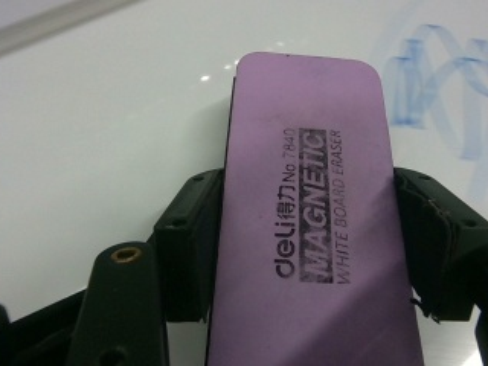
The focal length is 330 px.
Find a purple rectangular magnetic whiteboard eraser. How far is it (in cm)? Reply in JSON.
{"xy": [313, 308], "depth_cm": 7.4}
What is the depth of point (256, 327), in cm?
7.2
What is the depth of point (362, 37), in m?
0.164
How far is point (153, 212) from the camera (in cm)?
12.2
